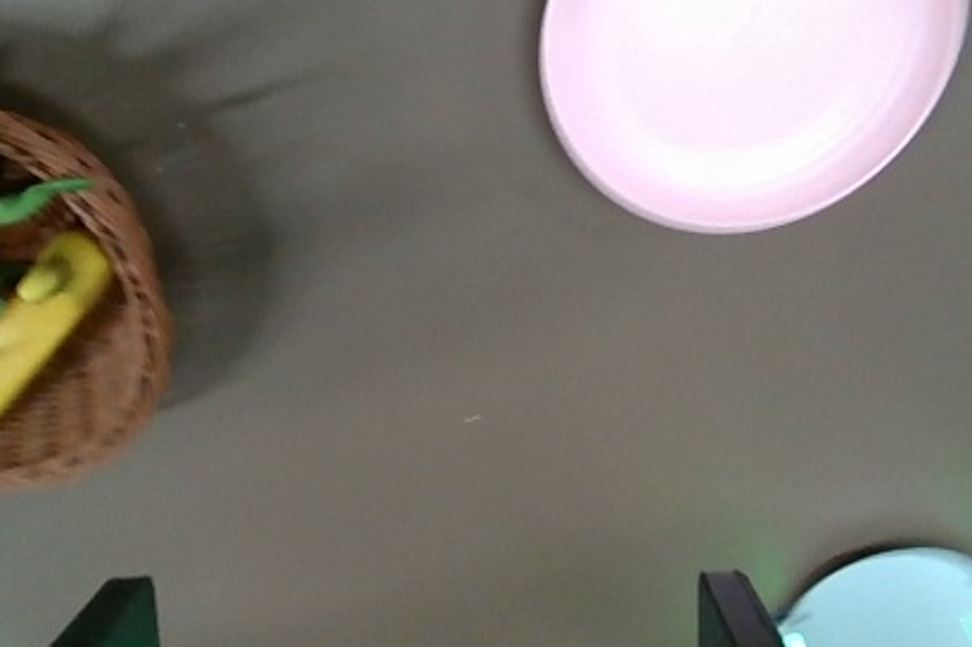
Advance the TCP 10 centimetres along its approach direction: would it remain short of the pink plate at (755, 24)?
Yes.

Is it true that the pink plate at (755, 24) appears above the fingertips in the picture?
Yes.

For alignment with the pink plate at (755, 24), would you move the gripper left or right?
Right.

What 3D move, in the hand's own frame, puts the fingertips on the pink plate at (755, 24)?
14.2 centimetres right, 13.8 centimetres up, 29.4 centimetres forward.

